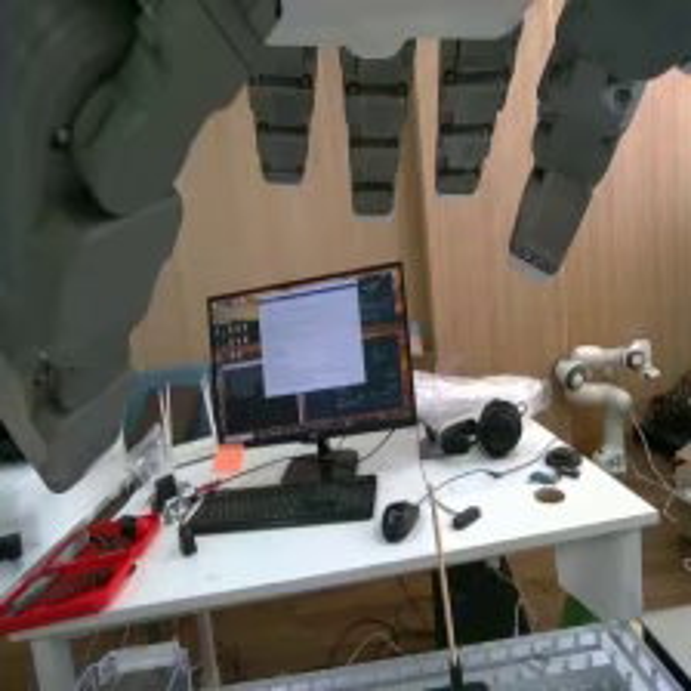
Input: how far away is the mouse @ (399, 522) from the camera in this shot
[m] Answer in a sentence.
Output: The camera sees the mouse @ (399, 522) at a depth of 0.8 m.
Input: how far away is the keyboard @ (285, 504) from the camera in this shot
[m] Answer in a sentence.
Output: The camera sees the keyboard @ (285, 504) at a depth of 1.0 m.
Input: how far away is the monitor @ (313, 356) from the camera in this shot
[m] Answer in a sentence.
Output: The camera sees the monitor @ (313, 356) at a depth of 1.1 m.
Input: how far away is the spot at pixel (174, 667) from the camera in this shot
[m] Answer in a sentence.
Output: The camera sees the spot at pixel (174, 667) at a depth of 0.4 m.
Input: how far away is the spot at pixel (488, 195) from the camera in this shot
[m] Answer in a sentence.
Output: The camera sees the spot at pixel (488, 195) at a depth of 2.6 m.
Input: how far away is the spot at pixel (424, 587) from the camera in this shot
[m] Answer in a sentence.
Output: The camera sees the spot at pixel (424, 587) at a depth of 1.9 m.
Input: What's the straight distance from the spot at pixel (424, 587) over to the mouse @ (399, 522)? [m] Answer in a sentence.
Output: The real-world distance between the spot at pixel (424, 587) and the mouse @ (399, 522) is approximately 1.2 m.
